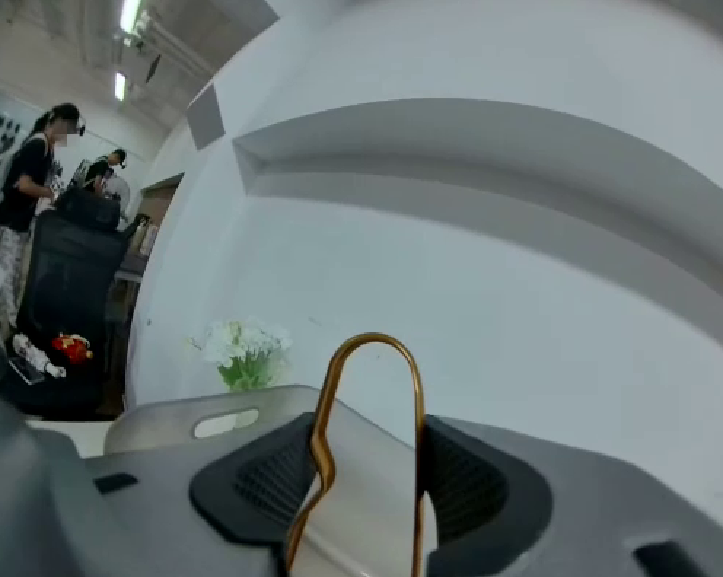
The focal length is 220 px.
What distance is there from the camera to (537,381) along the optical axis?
27.7cm

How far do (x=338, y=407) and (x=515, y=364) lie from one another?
286 mm

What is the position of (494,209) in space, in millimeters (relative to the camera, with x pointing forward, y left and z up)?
(377, -254, 157)

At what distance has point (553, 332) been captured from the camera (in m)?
0.284

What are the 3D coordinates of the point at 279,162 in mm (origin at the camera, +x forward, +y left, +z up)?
(759, 309, 481)

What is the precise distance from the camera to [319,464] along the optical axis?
0.270 feet

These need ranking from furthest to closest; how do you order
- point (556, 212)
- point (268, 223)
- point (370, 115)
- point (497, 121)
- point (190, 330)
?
point (190, 330)
point (268, 223)
point (370, 115)
point (556, 212)
point (497, 121)

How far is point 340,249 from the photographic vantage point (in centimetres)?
51.5

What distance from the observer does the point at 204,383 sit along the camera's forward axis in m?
0.665

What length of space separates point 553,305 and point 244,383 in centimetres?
57.6

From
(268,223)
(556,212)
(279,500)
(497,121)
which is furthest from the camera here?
(268,223)

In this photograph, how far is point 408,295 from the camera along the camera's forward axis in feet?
1.355

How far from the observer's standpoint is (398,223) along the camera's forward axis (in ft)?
1.517

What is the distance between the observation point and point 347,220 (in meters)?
0.528

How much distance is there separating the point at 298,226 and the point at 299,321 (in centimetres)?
27.2

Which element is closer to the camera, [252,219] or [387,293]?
[387,293]

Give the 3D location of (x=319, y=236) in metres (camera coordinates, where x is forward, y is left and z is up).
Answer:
(0.557, 0.106, 0.133)

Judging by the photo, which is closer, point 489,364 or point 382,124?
point 489,364

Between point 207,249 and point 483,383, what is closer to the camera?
point 483,383

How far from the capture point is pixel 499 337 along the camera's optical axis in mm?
323

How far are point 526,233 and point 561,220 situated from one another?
7.7cm

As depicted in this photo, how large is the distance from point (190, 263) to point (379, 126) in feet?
2.515

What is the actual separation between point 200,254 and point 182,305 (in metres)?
0.206
